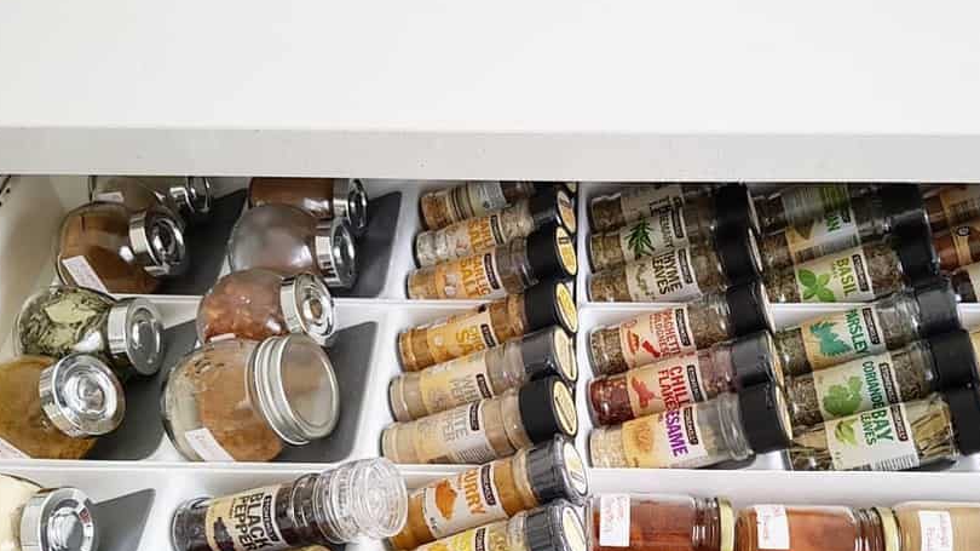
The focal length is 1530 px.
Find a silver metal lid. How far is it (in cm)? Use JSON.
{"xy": [59, 532], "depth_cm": 82.9}
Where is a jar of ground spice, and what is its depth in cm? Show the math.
Position in the image: (249, 399)
Opposite edges: (162, 415), (338, 382)
Size in pixels = √((338 − 162)² + (415 − 382)²) = 179 px
Actual size ≈ 10.3 cm
Distance = focal length × actual size / size in pixels = 1530 × 10.3 / 179 = 88.0 cm
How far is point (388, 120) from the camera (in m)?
0.805
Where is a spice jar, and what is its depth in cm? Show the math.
Position in the image: (293, 514)
Opposite edges: (171, 539), (407, 489)
Size in pixels = √((407 − 171)² + (539 − 489)²) = 241 px
Actual size ≈ 13.5 cm
Distance = focal length × actual size / size in pixels = 1530 × 13.5 / 241 = 85.7 cm
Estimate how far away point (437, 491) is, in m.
0.884
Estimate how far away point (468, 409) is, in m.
0.914
